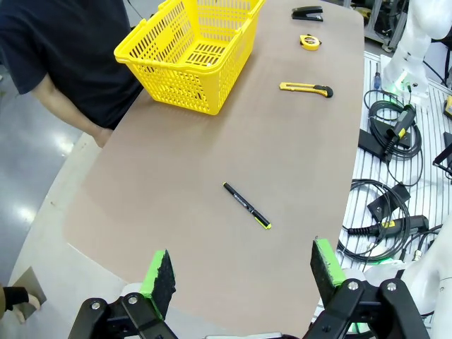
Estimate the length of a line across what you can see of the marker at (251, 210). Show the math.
Real span ≈ 13.4 cm
Opposite edges: (224, 182), (269, 228)
Span in pixels = √((269 - 224)² + (228 - 182)²) = 64 px
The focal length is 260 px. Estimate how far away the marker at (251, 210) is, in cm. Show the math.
Distance = focal length × real span / span in pixels = 260 × 13.4 / 64 = 54.4 cm
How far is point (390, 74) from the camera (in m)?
0.796
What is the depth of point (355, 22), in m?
0.787
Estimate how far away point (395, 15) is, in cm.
169.3
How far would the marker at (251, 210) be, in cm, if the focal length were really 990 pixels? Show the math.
Distance = focal length × real span / span in pixels = 990 × 13.4 / 64 = 207.3 cm
